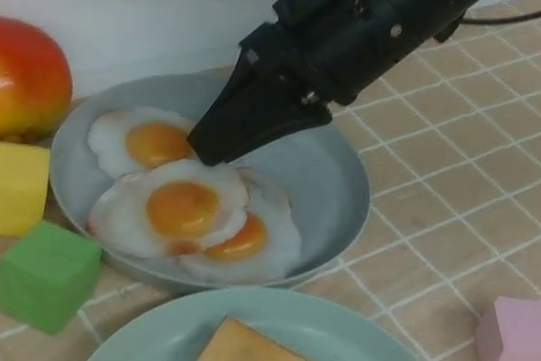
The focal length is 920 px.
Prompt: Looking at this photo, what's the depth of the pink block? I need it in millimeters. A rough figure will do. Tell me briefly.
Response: From the lens, the pink block is about 485 millimeters away.

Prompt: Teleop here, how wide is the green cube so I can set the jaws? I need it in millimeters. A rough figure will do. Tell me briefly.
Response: Edge to edge, the green cube spans 47 millimeters.

